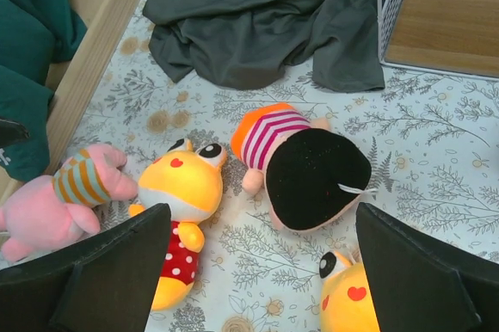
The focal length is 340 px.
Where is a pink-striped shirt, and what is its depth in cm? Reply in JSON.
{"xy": [276, 123], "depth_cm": 38.0}
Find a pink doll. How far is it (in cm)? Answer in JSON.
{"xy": [48, 213], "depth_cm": 44.6}
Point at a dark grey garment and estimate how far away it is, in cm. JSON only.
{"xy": [255, 22], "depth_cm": 49.4}
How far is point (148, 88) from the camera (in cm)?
55.5
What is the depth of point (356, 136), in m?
0.418
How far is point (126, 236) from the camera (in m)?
0.103
